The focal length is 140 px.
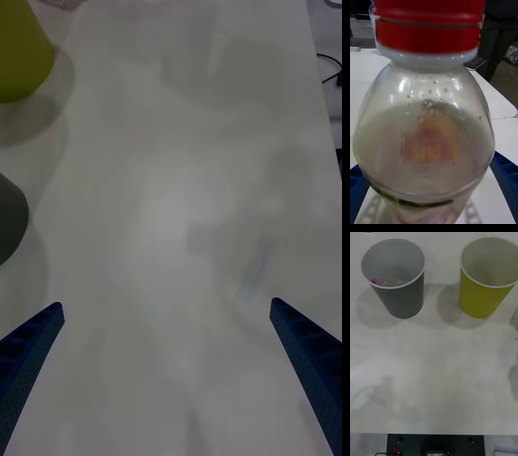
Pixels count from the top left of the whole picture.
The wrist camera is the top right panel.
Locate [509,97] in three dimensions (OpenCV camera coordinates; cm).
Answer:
(96.0, -19.2, 171.3)

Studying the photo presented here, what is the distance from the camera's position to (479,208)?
17.3 cm

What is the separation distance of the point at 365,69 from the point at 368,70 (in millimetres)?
17

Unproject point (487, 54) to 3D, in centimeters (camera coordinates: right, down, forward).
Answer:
(46.3, -49.5, 115.1)

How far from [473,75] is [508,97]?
1481mm

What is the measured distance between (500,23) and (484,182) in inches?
47.52

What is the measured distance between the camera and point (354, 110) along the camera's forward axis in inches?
12.28

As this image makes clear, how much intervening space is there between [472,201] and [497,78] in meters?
2.339

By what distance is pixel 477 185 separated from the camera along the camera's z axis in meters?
0.195

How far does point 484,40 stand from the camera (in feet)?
3.557

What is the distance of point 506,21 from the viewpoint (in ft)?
3.329

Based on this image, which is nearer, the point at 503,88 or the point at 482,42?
the point at 482,42

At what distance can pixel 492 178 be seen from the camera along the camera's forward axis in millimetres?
204

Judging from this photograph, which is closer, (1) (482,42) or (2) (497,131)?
(2) (497,131)

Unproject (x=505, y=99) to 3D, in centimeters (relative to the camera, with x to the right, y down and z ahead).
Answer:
(19.8, -3.8, 37.1)

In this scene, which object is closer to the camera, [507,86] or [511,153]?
[511,153]

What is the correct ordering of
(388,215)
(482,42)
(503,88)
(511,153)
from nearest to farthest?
(388,215)
(511,153)
(482,42)
(503,88)

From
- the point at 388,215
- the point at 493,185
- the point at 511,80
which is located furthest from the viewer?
the point at 511,80

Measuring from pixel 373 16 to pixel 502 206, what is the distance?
2.129 ft

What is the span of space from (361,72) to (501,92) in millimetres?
1773

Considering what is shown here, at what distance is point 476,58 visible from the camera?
58.6 cm

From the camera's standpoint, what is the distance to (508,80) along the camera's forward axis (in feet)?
6.991

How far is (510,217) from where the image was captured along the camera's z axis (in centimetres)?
16.8
